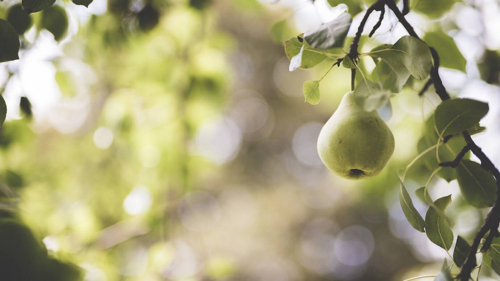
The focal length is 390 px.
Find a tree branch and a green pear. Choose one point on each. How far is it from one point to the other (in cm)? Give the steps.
Tree branch: pixel (379, 20), depth ≈ 33.1 cm
Green pear: pixel (355, 141), depth ≈ 33.5 cm
Offset in the image plane ≈ 10.5 cm
Depth offset = 33.5 − 33.1 = 0.4 cm
Distance = √(offset in the image plane² + depth offset²) = √(10.5² + 0.4²) = 10.5 cm
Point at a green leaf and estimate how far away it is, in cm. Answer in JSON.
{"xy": [439, 223], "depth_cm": 34.8}
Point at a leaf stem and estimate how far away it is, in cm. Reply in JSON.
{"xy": [415, 160], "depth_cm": 36.6}
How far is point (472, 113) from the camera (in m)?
0.32
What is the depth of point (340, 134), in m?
0.34
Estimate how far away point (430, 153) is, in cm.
44.2
